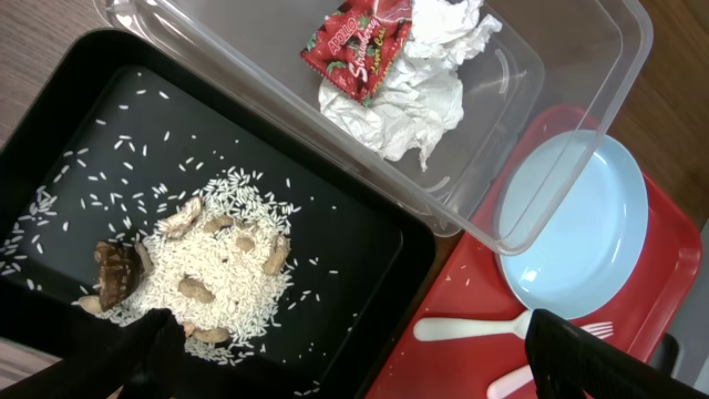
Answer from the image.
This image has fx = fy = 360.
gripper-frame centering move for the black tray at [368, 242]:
right 0.4 inches; down 3.6 inches
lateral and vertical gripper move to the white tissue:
right 1.9 inches; up 0.4 inches
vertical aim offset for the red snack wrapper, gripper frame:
up 2.3 inches
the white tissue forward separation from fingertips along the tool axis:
8.4 inches
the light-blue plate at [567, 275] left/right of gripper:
right
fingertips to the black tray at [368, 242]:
8.2 inches
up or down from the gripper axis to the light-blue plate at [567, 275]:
down
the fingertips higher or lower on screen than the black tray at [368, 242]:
lower
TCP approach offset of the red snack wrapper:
7.9 inches
